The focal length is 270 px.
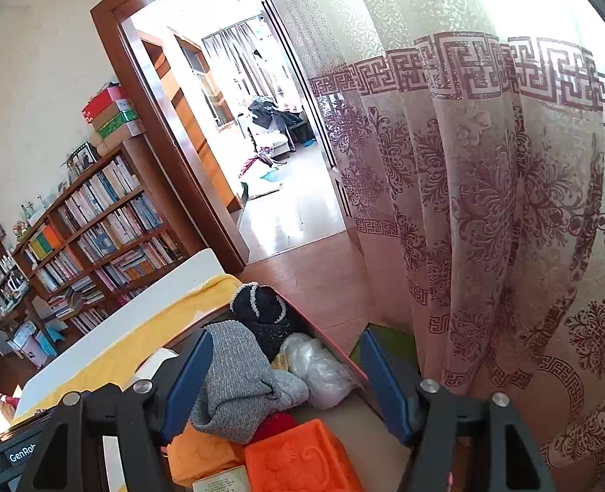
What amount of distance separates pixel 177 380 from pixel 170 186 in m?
1.534

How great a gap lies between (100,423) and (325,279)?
4.708 ft

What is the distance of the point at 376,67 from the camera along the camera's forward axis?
269mm

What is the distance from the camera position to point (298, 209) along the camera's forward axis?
7.755ft

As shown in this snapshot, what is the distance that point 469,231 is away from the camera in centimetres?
19.7

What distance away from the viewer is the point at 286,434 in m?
0.126

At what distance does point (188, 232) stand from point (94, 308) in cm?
110.4

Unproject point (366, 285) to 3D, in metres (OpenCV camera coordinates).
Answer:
(0.323, 0.197, 1.308)

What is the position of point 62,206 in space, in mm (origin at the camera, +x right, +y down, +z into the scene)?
(-1525, -288, 1172)

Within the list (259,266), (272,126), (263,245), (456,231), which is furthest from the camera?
(272,126)

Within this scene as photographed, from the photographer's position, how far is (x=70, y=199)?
1163 mm

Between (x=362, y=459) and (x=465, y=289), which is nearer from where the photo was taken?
(x=362, y=459)

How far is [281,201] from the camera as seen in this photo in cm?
267.6

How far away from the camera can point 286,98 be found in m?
3.707

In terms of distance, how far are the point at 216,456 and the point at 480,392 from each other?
17.87 inches

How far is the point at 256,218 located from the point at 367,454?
2472mm

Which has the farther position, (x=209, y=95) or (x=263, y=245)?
(x=209, y=95)

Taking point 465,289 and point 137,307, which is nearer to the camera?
point 465,289

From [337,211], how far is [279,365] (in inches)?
77.10

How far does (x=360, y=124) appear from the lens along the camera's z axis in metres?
0.565

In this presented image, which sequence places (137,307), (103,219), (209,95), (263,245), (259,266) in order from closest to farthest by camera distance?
1. (137,307)
2. (103,219)
3. (259,266)
4. (263,245)
5. (209,95)

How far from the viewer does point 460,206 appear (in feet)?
0.637

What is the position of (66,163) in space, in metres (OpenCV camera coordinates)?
(-1.450, -0.553, 1.111)
